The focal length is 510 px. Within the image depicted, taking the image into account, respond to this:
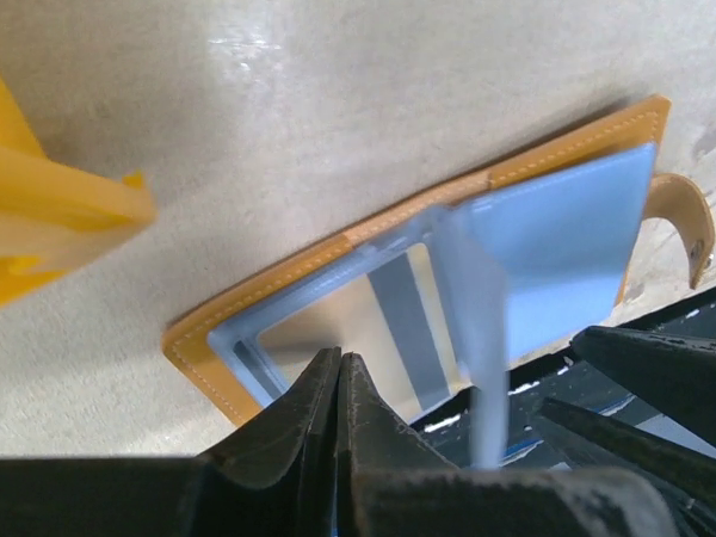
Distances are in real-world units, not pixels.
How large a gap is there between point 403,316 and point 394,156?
0.174 feet

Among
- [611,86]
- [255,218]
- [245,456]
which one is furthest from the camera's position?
[611,86]

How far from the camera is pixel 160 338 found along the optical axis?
0.14 m

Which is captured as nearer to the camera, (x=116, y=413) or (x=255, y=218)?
(x=255, y=218)

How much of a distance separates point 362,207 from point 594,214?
7.5 centimetres

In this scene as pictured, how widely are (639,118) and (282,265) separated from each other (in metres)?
0.11

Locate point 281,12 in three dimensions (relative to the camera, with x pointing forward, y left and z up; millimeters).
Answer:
(100, 15, 50)

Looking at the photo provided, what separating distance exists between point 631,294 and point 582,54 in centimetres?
14.2

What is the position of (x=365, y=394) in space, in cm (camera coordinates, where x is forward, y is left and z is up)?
(10.5, -0.2, -2.6)

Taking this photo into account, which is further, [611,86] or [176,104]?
[611,86]

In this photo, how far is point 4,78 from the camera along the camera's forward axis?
0.09 m

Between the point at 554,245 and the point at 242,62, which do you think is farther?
the point at 554,245

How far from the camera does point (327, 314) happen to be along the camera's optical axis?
0.15 metres

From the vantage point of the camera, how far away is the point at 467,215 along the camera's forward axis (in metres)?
0.14

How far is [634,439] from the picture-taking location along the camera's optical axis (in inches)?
4.79

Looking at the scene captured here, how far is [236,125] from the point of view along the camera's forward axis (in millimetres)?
111

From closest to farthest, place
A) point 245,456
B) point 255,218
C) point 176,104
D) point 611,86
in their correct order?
point 245,456, point 176,104, point 255,218, point 611,86

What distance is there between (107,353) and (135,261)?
3.1 cm

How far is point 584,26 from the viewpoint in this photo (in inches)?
5.18

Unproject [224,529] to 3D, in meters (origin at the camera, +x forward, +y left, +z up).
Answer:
(0.039, 0.010, -0.020)

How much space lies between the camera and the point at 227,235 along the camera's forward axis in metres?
0.13

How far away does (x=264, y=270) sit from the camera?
0.456 ft

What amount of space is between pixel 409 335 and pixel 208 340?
2.56 inches
